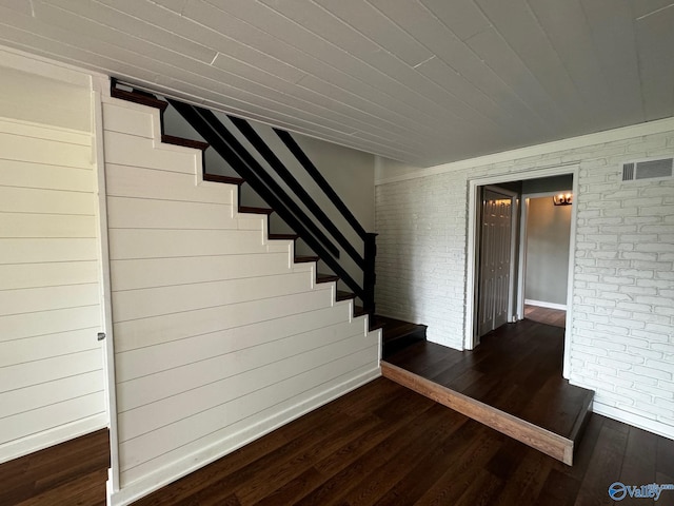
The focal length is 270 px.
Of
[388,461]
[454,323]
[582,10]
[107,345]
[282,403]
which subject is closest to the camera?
[582,10]

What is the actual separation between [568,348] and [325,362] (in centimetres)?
236

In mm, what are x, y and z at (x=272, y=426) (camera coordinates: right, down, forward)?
(-532, 1423, 2230)

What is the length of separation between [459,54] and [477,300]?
2953 millimetres

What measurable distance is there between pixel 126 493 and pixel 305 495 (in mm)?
1049

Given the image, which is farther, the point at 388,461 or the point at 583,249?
the point at 583,249

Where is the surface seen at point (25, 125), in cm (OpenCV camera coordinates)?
(-220, -90, 192)

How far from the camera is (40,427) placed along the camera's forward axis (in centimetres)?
204

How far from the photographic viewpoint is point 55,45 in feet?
4.14

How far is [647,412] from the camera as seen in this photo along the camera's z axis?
7.30 feet

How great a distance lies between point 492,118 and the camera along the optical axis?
2086mm

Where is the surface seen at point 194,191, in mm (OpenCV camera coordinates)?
(-939, -405, 1787)

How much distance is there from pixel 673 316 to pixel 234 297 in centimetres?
337

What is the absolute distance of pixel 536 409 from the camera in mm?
2266

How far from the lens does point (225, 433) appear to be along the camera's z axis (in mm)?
1997

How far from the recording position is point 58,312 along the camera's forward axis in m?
2.08

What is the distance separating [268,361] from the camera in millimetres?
2180

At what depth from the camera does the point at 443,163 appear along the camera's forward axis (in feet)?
11.3

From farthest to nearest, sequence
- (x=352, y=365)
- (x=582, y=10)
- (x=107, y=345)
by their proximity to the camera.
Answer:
(x=352, y=365), (x=107, y=345), (x=582, y=10)

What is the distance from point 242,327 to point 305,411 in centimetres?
105

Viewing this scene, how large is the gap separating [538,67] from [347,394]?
9.53 ft

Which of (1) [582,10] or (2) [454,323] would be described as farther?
(2) [454,323]

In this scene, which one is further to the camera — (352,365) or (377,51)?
(352,365)
